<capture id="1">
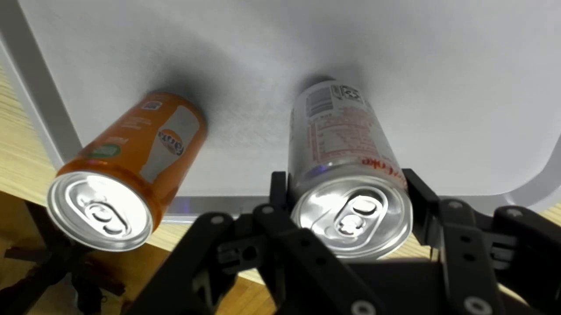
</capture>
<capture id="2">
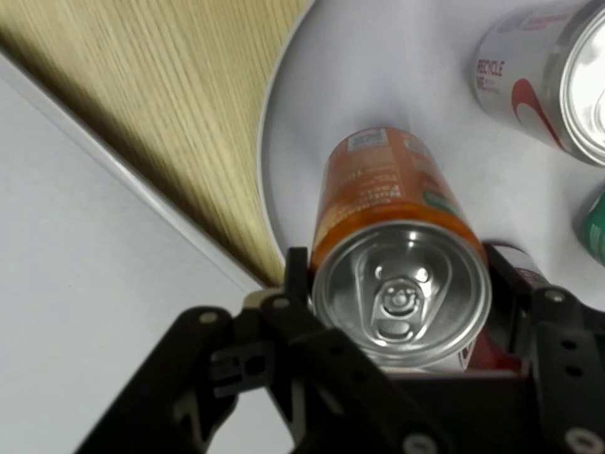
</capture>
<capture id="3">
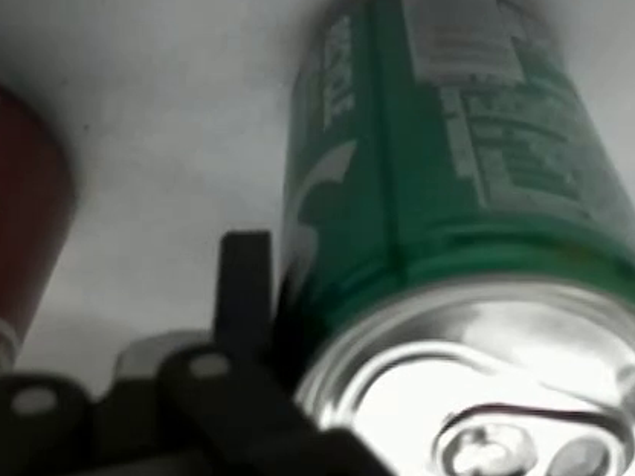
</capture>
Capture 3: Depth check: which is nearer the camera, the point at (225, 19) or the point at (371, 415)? The point at (371, 415) is nearer.
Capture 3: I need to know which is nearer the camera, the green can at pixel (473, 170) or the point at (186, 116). Going with the green can at pixel (473, 170).
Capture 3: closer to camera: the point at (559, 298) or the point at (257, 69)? The point at (559, 298), it seems.
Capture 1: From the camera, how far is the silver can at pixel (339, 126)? About 6.3 inches from the camera.
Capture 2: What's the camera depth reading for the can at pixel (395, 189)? It's 5.6 inches away.
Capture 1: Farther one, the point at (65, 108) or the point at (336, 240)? The point at (65, 108), it's more distant.
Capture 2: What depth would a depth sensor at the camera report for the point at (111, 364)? 13.0 inches or so.
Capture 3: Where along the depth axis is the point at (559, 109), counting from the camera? It's about 6.8 inches away.
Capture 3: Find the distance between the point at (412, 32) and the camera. 7.6 inches.
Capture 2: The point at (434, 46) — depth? Looks like 9.1 inches.
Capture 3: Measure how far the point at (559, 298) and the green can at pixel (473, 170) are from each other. Looks like 1.0 inches.
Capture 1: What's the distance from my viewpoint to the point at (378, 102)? It's roughly 9.1 inches from the lens.
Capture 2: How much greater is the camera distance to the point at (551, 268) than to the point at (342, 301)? The point at (551, 268) is farther by 5.1 inches.
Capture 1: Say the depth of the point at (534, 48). The depth is 8.1 inches.
